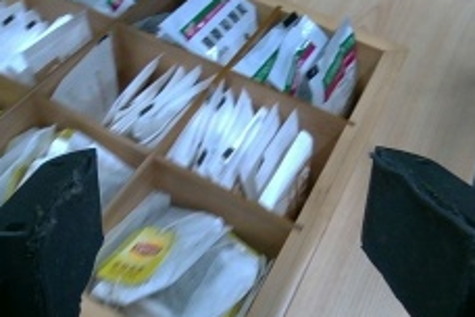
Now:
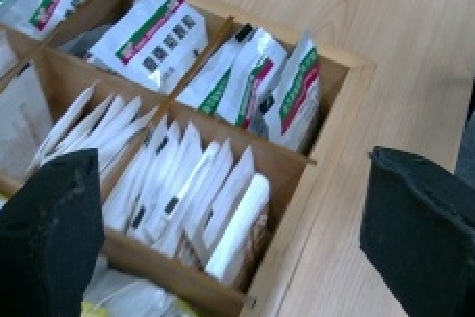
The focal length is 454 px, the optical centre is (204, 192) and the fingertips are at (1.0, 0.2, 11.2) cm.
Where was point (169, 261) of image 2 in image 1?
[227, 195]
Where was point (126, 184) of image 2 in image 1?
[190, 132]
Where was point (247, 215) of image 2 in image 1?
[293, 163]
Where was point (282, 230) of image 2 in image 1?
[325, 173]
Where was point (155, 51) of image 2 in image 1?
[212, 31]
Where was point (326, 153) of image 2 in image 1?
[362, 118]
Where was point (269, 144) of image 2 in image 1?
[313, 109]
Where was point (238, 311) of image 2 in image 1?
[286, 236]
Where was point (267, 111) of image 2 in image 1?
[313, 78]
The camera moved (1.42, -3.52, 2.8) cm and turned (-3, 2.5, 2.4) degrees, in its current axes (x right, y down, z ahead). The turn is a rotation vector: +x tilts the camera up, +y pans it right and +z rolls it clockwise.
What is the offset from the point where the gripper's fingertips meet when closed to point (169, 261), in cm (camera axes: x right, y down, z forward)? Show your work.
In image 1: (227, 195)
Lens distortion: small
Without the rotation = (227, 195) rotated by (3, -2.5, -2.4) degrees = (207, 171)
Disparity in y = 171 - 261 = -90 px
Pixels from centre = 171 - 192 = -21 px
Depth = (focal length · move down - pixels from centre · move ahead) / disparity = (454 · (-3.52) - (-21) · 2.8) / (-90) = (-1598.08 - (-58.8)) / (-90) = -1539.28 / (-90) = 17.1 cm
Right of the camera = (x - centre x) · depth / focal length = (169 - 204) · 17.1 / 454 = -1.3 cm
Down from the camera = (y - centre y) · depth / focal length = (261 - 192) · 17.1 / 454 = 2.6 cm
Offset = (right, down, depth) - fingertips = (-1.3, 2.6, 17.1) - (1.0, 0.2, 11.2) = (-2.3, 2.4, 5.9) cm
Between the fingers? no
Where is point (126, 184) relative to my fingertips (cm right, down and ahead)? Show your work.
In image 1: (190, 132)
Lens distortion: small
Without the rotation = (190, 132) rotated by (3, -2.5, -2.4) degrees = (167, 109)
Disparity in y = 109 - 184 = -75 px
Pixels from centre = 109 - 192 = -83 px
Depth = (focal length · move down - pixels from centre · move ahead) / disparity = (454 · (-3.52) - (-83) · 2.8) / (-75) = (-1598.08 - (-232.4)) / (-75) = -1365.68 / (-75) = 18.2 cm
Right of the camera = (x - centre x) · depth / focal length = (126 - 204) · 18.2 / 454 = -3.1 cm
Down from the camera = (y - centre y) · depth / focal length = (184 - 192) · 18.2 / 454 = -0.3 cm
Offset = (right, down, depth) - fingertips = (-3.1, -0.3, 18.2) - (1.0, 0.2, 11.2) = (-4.1, -0.5, 7.0) cm
Between the fingers? no
